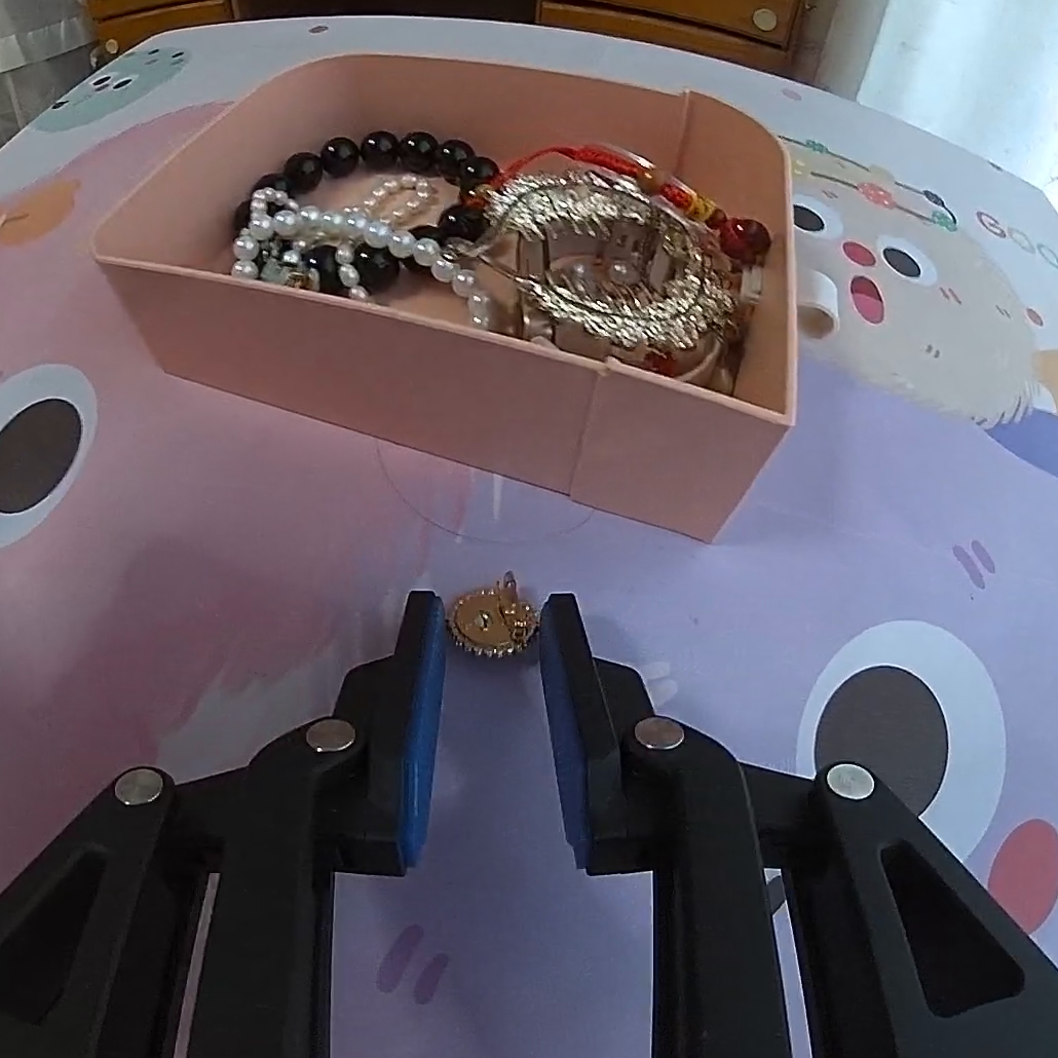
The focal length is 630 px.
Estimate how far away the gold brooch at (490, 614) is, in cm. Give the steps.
True size ~ 1.6 cm
Endpoints: (479, 588), (508, 654)
Apparent size = sqrt((508 - 479)**2 + (654 - 588)**2) = 72 px
Distance from the camera = focal length * true size / apparent size = 630 * 1.6 / 72 = 14.0 cm
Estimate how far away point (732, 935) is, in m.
0.04
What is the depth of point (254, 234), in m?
0.17
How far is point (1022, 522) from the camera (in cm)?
14.4
